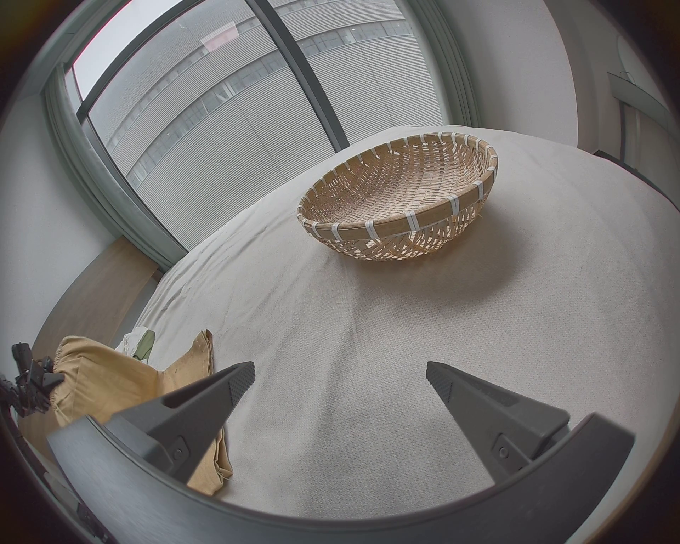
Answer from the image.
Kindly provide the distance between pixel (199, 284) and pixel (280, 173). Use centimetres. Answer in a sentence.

Going straight from pixel (199, 284) to pixel (280, 173) covers 89.2 cm.

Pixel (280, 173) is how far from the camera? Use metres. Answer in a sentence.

The depth of pixel (280, 173) is 1.076 m.

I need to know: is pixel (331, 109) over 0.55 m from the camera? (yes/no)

Yes.

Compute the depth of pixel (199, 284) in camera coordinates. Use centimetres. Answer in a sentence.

The camera is separated from pixel (199, 284) by 51.4 cm.

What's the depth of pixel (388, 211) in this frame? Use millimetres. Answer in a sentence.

In camera coordinates, pixel (388, 211) has a depth of 290 mm.

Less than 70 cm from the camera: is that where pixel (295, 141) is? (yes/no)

No.

